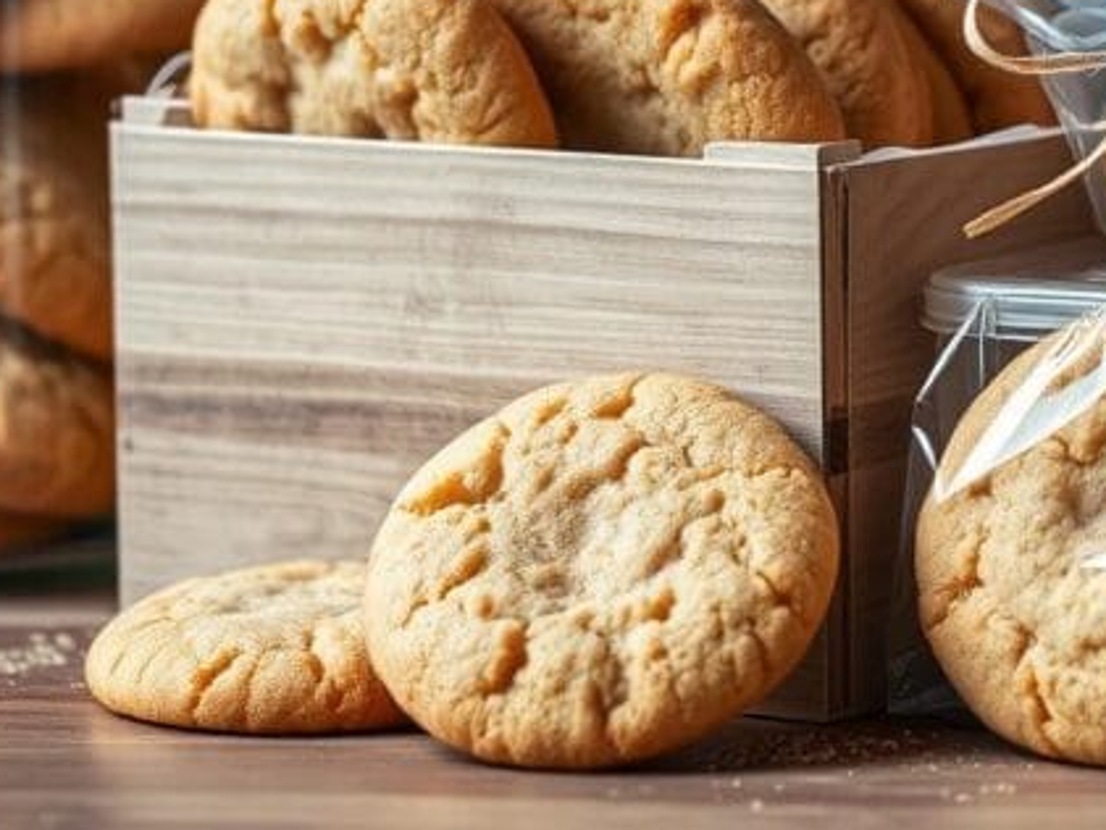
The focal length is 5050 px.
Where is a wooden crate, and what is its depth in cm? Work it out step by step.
Position in the image: (510, 300)
Edges: (122, 342), (1083, 219)
Size in the image = sqrt((1083 - 122)^2 + (342 - 219)^2) = 969 px
Physical size ≈ 17.5 cm
Depth = focal length * physical size / size in the image = 5050 * 17.5 / 969 = 91.2 cm
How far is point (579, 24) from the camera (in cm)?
90.3
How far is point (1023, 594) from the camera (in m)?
0.830
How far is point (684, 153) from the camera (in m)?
0.896
